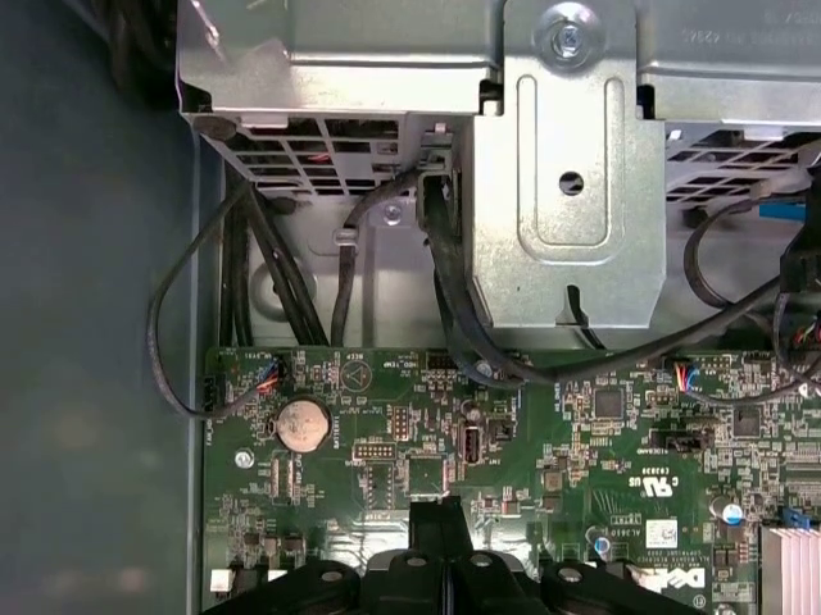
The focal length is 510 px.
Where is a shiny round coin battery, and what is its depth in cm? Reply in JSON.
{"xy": [304, 418], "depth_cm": 19.6}
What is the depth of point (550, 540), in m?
0.204
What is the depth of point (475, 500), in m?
0.204
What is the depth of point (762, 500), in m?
0.206
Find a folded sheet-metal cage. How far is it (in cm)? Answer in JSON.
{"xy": [565, 154], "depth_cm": 12.5}
